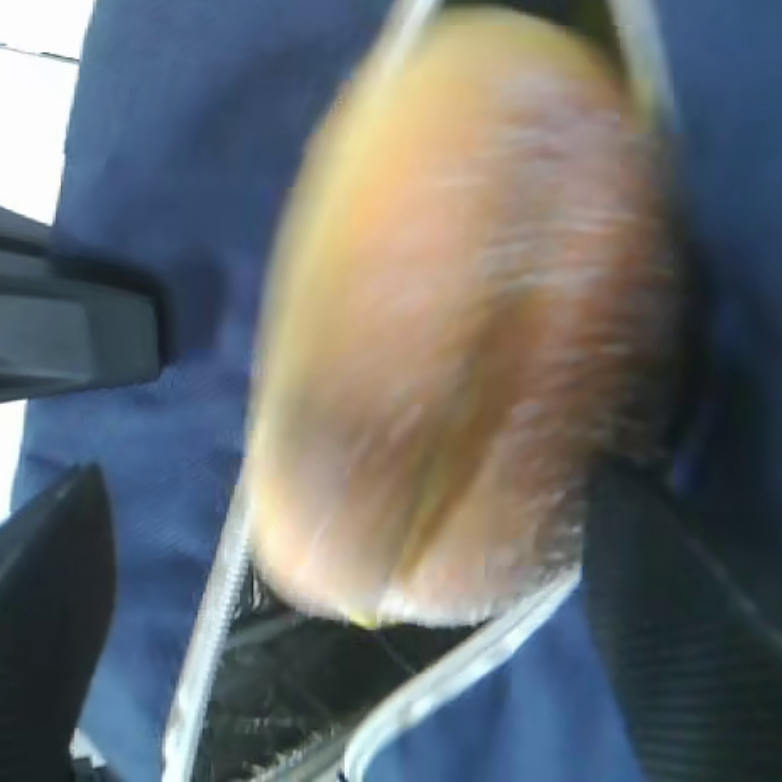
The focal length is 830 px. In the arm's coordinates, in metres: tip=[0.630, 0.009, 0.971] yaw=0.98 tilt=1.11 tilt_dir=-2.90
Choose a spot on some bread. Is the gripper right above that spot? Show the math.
Bread: pixel (468, 309)
Spot straight below the gripper: (345, 519)
Gap right in the picture: about 0.025 m
Gap up in the picture: about 0.026 m
Picture right, in the arm's axes = (cos(yaw), sin(yaw)) = (cos(0.98), sin(0.98)) = (0.557, 0.830)
Picture up, in the arm's axes = (-sin(yaw), cos(yaw)) = (-0.830, 0.557)
Move = gap right * picture right + gap up * picture up = 0.025 * (0.557, 0.830) + 0.026 * (-0.830, 0.557) = (-0.008, 0.035) m
New position = tip + move = (0.630, 0.009) + (-0.008, 0.035) = (0.622, 0.044) m
Distance to move = sqrt((-0.008)^2 + 0.035^2) = 0.036 m
Lined up (within 0.02 m)? 0.036 >= 0.02, so no
